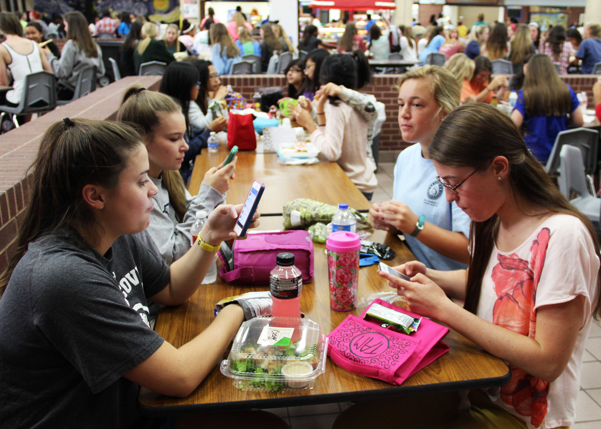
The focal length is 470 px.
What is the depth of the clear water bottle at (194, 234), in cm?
182.2
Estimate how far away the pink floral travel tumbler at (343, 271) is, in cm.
144.5
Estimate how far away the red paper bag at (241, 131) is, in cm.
371.7
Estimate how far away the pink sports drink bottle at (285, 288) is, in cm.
135.0
